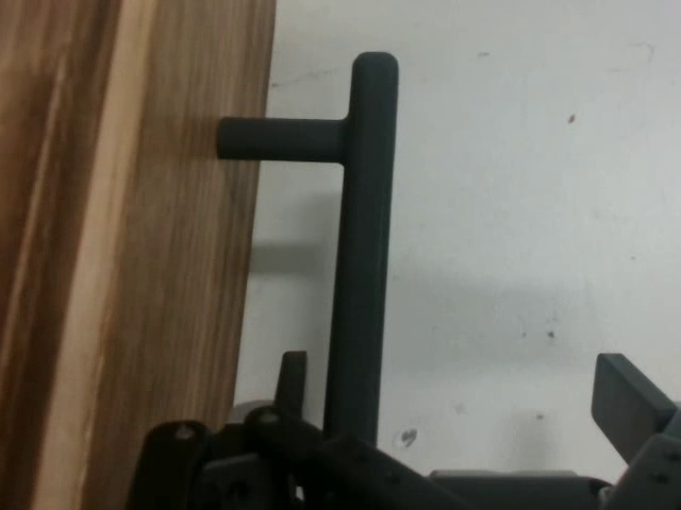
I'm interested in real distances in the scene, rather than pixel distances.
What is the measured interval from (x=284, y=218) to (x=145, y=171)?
11.6 cm

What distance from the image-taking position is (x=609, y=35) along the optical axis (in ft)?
0.88

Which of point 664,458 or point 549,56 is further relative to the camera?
point 549,56

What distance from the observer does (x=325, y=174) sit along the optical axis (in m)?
0.27

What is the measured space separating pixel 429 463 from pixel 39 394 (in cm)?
14.9

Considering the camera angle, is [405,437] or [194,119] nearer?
[194,119]

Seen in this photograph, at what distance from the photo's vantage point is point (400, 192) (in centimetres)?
26.2

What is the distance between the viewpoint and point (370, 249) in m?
0.18

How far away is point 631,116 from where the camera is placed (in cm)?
25.8

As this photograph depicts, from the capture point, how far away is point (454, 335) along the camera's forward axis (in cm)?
24.5

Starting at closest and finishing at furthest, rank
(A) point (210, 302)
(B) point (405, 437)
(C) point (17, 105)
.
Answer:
(C) point (17, 105), (A) point (210, 302), (B) point (405, 437)

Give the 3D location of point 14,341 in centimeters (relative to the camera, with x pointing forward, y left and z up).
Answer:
(12.6, 6.4, -1.7)

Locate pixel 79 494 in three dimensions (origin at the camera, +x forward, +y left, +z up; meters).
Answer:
(0.129, 0.052, -0.048)

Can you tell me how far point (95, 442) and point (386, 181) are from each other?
10.4 centimetres

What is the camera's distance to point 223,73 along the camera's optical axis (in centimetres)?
20.7

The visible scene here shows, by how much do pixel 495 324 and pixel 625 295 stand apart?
4.8 cm

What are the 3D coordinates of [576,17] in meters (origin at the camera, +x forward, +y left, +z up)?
(0.271, -0.098, 0.099)

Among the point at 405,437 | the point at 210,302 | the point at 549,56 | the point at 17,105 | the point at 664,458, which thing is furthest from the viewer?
the point at 549,56

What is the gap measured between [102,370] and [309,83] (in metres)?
0.18

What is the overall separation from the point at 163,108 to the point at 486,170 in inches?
5.63

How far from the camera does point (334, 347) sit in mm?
178

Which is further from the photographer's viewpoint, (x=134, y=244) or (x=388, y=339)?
(x=388, y=339)

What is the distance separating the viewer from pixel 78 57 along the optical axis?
0.14 meters
